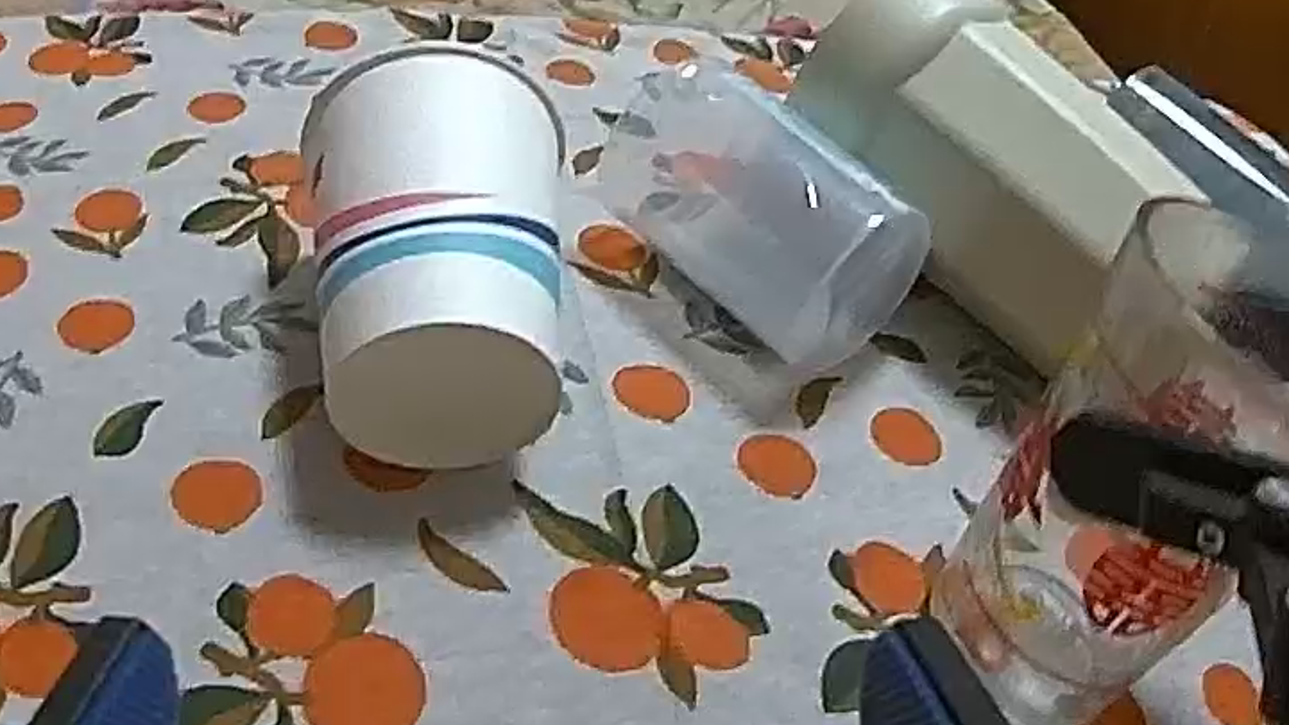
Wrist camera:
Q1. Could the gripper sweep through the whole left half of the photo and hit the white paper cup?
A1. yes

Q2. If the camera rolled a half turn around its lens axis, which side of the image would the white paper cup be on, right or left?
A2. right

